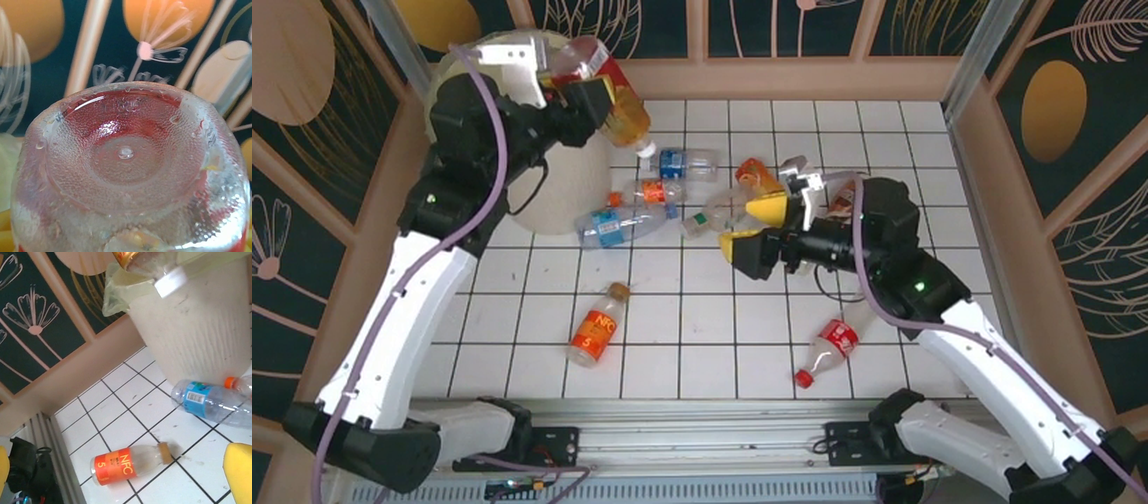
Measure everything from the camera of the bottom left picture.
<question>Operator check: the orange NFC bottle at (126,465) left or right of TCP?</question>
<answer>right</answer>
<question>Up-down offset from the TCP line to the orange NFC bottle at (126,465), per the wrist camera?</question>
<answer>down 10.4 in</answer>
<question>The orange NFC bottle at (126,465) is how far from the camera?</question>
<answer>about 16.3 in</answer>
